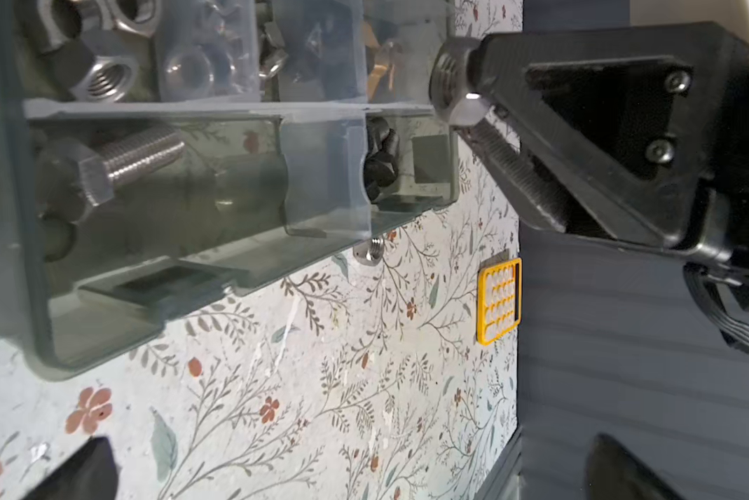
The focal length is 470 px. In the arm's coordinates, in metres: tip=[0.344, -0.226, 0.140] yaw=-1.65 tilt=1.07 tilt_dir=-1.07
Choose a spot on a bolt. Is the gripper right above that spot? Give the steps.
Bolt: at (120, 170)
Spot straight below the gripper: (36, 361)
Error right in the image ≈ 0.015 m
Error up in the image ≈ 0.062 m
Image right, in the arm's axes = (cos(yaw), sin(yaw)) = (cos(-1.65), sin(-1.65)) = (-0.079, -0.997)
Image up, in the arm's axes = (-sin(yaw), cos(yaw)) = (0.997, -0.079)
Move = error right × image right + error up × image up = 0.015 × (-0.079, -0.997) + 0.062 × (0.997, -0.079) = (0.061, -0.020) m
Goal = tip + move = (0.344, -0.226) + (0.061, -0.020) = (0.405, -0.246) m
Length of the move = √(0.061² + (-0.020)²) = 0.064 m
Lined up (within 0.02 m)? 0.064 ≥ 0.02, so no
